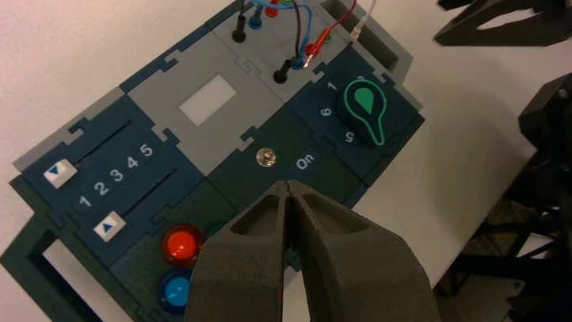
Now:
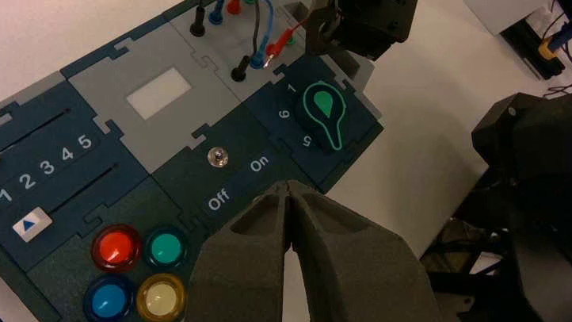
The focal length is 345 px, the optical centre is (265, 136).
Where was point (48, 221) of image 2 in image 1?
[123, 223]
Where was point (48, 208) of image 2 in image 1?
[122, 212]
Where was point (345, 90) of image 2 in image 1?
[384, 84]
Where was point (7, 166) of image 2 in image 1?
[84, 175]
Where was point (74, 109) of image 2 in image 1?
[134, 121]
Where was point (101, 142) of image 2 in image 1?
[160, 149]
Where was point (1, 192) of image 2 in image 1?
[81, 199]
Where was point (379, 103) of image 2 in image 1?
[420, 94]
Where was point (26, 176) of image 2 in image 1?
[100, 184]
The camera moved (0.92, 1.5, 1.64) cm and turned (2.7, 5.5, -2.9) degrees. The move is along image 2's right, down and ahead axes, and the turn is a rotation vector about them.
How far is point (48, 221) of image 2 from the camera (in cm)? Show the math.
In image 1: (123, 223)
Lens distortion: small
Corrected for the turn = (123, 223) rotated by (-2.7, -5.5, 2.9) degrees = (75, 236)
Parallax in x = 75 - 48 = 27 px
Pixels from centre = 75 - 265 = -190 px
Depth = (focal length * move right - pixels from centre * move ahead) / parallax = (345 * 0.92 - (-190) * 1.64) / 27 = (317.4 - (-311.6)) / 27 = 629 / 27 = 23.3 cm
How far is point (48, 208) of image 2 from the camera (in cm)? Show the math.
In image 1: (122, 212)
Lens distortion: small
Corrected for the turn = (122, 212) rotated by (-2.7, -5.5, 2.9) degrees = (75, 225)
Parallax in x = 75 - 48 = 27 px
Pixels from centre = 75 - 265 = -190 px
Depth = (focal length * move right - pixels from centre * move ahead) / parallax = (345 * 0.92 - (-190) * 1.64) / 27 = (317.4 - (-311.6)) / 27 = 629 / 27 = 23.3 cm
